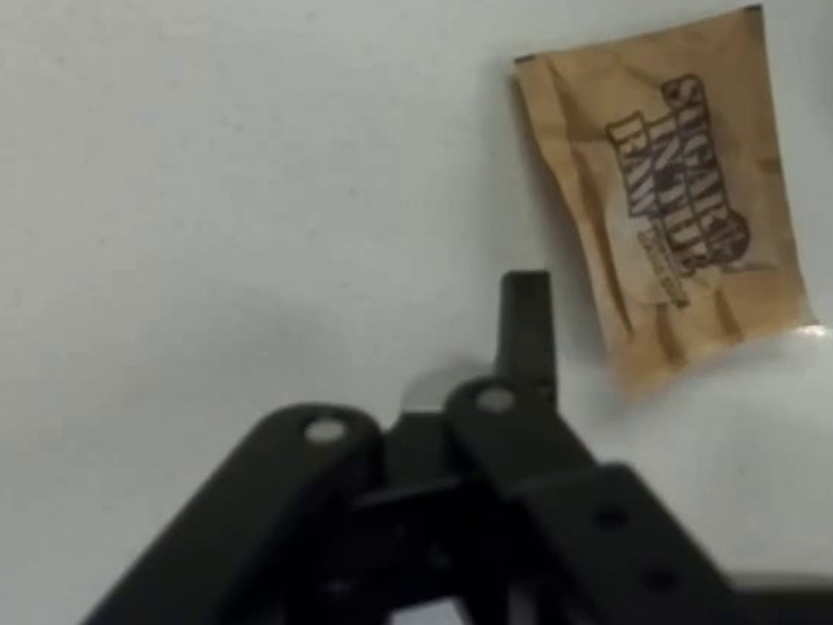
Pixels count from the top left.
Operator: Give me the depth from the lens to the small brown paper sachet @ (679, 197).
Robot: 0.200 metres
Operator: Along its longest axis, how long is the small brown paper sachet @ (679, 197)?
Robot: 0.062 metres
